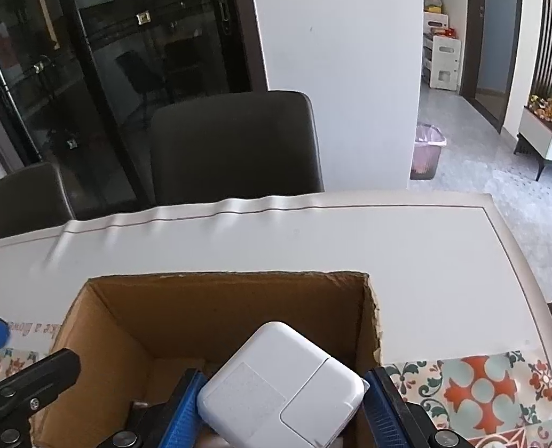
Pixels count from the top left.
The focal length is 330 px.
**Say whether the surface at (518,66) is located less than 3ft from the camera that shot this.
1: Yes 2: No**
2

**Looking at this photo, would you say the surface at (27,289) is nearer to the camera than the surface at (512,59)?
1: Yes 2: No**
1

**Estimate depth: the surface at (378,100).
1: 2.3ft 2: 12.7ft 3: 7.2ft 4: 4.0ft**
4

**I need to know: is the surface at (533,113) nearer the camera than the surface at (491,92) is?
1: Yes 2: No**
1

**How far is the surface at (491,92) located from the surface at (518,66)?
1: 20.5ft 2: 3.6ft 3: 11.5ft 4: 6.4ft**
2

**Please tell me the depth of the surface at (246,30) as seen from the camera.
1: 5.4ft 2: 3.5ft**
2

**If I drew a straight line from the surface at (378,100) to the surface at (512,59), how long would it be?
1: 20.7ft 2: 2.8ft 3: 5.5ft 4: 10.7ft**
3

